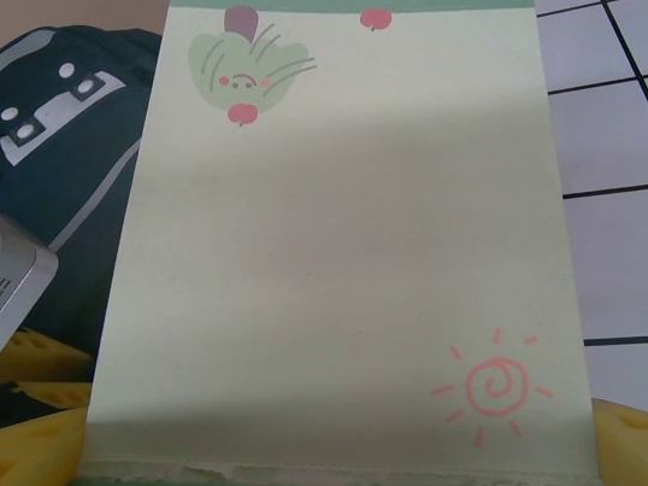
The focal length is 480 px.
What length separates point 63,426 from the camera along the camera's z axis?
8.0 centimetres

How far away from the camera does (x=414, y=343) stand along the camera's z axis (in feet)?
0.27

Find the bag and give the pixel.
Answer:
[63, 167]

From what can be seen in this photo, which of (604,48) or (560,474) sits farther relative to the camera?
(604,48)

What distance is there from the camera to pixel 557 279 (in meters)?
0.09

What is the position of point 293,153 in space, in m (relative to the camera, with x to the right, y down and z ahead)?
(-0.006, -0.019, 0.100)

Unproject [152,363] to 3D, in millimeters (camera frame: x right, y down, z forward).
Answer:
(-30, 21, 84)

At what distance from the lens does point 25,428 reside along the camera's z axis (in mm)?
79

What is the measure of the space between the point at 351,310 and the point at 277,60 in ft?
0.20

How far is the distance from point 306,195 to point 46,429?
62mm

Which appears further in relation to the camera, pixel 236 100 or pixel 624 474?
pixel 236 100

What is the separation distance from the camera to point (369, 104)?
0.10m

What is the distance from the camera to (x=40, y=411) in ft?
0.57

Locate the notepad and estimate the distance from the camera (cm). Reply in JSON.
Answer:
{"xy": [340, 226], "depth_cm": 9.2}

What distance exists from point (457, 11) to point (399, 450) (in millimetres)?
99

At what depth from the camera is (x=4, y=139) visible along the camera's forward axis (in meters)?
0.39

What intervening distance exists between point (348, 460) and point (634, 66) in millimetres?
394

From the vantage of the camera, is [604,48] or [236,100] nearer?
[236,100]

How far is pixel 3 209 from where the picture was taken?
33.8 cm
